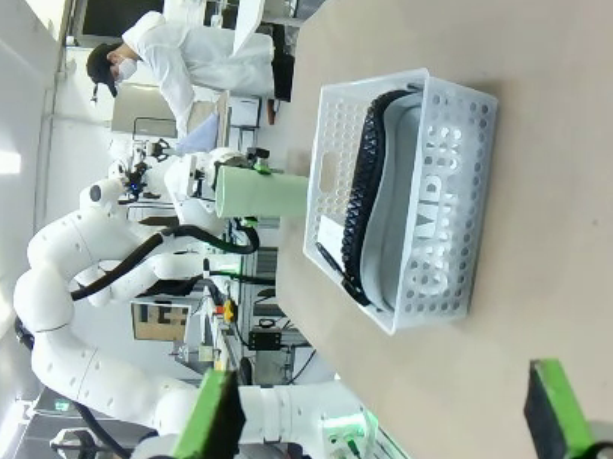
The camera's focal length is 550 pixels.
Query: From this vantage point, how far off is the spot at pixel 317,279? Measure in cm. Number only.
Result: 88.9
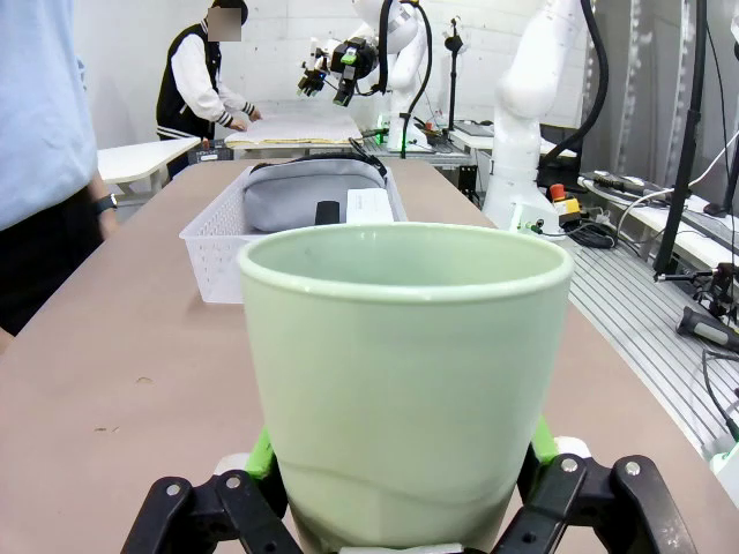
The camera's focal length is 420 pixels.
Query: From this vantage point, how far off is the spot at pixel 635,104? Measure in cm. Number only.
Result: 255.9
